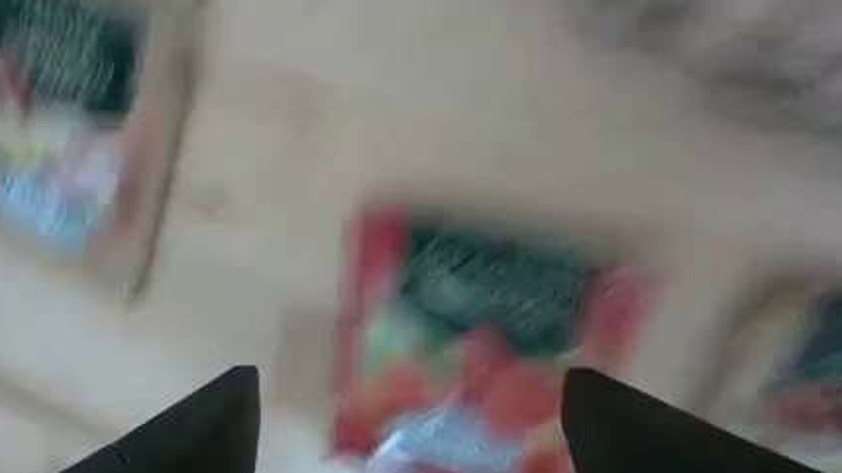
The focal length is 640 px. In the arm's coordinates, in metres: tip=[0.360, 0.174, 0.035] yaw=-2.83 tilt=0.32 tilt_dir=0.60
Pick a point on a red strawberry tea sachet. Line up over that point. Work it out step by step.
Red strawberry tea sachet: at (481, 311)
Where the gripper would land: (454, 284)
Offset right in the picture ≈ 0.007 m
Offset up in the picture ≈ -0.005 m
Picture right, in the arm's axes = (cos(yaw), sin(yaw)) = (cos(-2.83), sin(-2.83)) = (-0.952, -0.307)
Picture up, in the arm's axes = (-sin(yaw), cos(yaw)) = (0.307, -0.952)
Move = offset right · picture right + offset up · picture up = 0.007 · (-0.952, -0.307) + (-0.005) · (0.307, -0.952) = (-0.008, 0.003) m
Target = tip + move = (0.360, 0.174) + (-0.008, 0.003) = (0.352, 0.177) m
Length of the move = √((-0.008)² + 0.003²) = 0.009 m
Lined up to begin with (within 0.02 m)? 0.009 < 0.02, so yes
